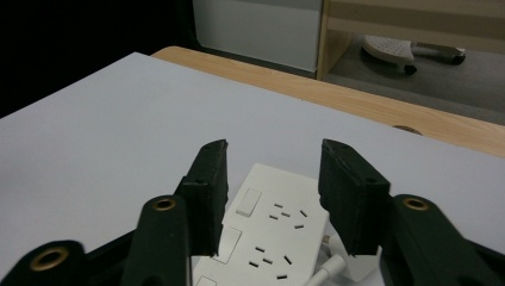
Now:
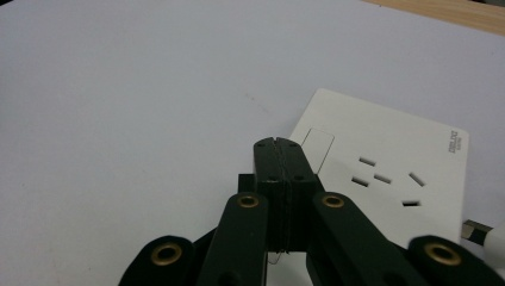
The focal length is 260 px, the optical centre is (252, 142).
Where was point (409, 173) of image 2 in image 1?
[300, 210]
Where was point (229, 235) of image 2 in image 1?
on the gripper
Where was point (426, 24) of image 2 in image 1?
[330, 112]
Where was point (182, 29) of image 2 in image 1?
[169, 120]
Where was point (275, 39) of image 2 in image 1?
[233, 126]
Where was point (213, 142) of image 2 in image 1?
hidden
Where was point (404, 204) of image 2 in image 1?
[295, 227]
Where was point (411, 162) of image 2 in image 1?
[302, 204]
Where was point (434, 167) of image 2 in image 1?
[313, 206]
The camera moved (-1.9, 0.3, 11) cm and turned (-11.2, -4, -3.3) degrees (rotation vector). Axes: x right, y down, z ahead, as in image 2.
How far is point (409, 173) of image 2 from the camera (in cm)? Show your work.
Match in image 1: (300, 210)
Lens distortion: small
Without the rotation = (300, 210) rotated by (11.2, 4, 3.3) degrees = (315, 161)
Parallax in x = 315 - 409 = -94 px
Pixels from centre = 315 - 252 = 63 px
Depth = (focal length * move right - pixels from centre * move ahead) / parallax = (260 * (-1.9) - 63 * 11) / (-94) = (-494 - 693) / (-94) = -1187 / (-94) = 12.6 cm
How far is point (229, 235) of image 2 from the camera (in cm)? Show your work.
Match in image 1: it moves with the camera, so can't triangulate
Depth by eye ~ 5.7 cm
